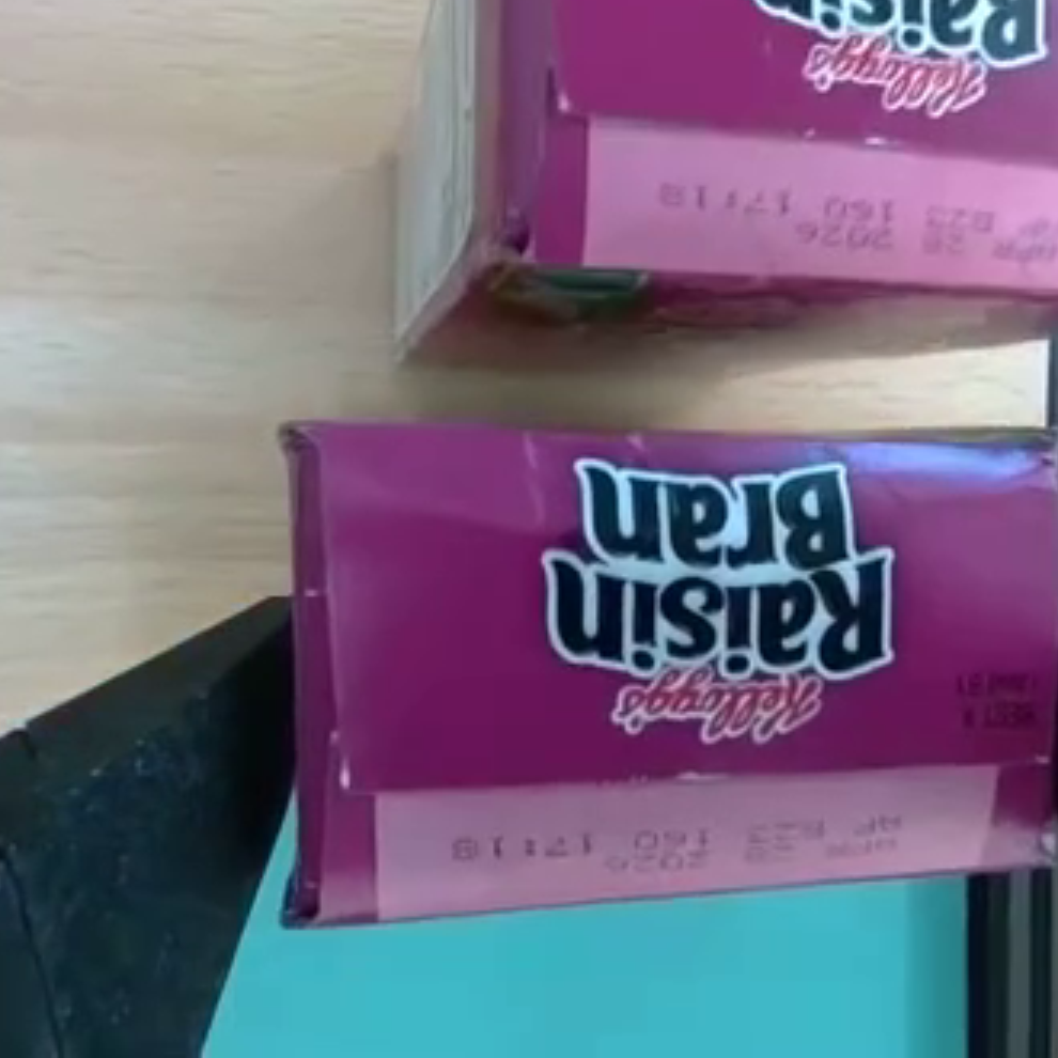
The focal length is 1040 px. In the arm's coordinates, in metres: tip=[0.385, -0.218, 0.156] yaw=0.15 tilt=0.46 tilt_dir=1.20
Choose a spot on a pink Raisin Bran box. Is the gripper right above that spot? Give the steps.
Pink Raisin Bran box: at (671, 668)
Spot straight below the gripper: (694, 659)
Error right in the picture ≈ -0.010 m
Error up in the picture ≈ 0.002 m
Picture right, in the arm's axes = (cos(yaw), sin(yaw)) = (cos(0.15), sin(0.15)) = (0.989, 0.149)
Picture up, in the arm's axes = (-sin(yaw), cos(yaw)) = (-0.149, 0.989)
Move = error right · picture right + error up · picture up = -0.010 · (0.989, 0.149) + 0.002 · (-0.149, 0.989) = (-0.010, 0.000) m
New position = tip + move = (0.385, -0.218) + (-0.010, 0.000) = (0.375, -0.218) m
Distance to move = √((-0.010)² + 0.000²) = 0.010 m
Lined up (within 0.02 m)? 0.010 < 0.02, so yes
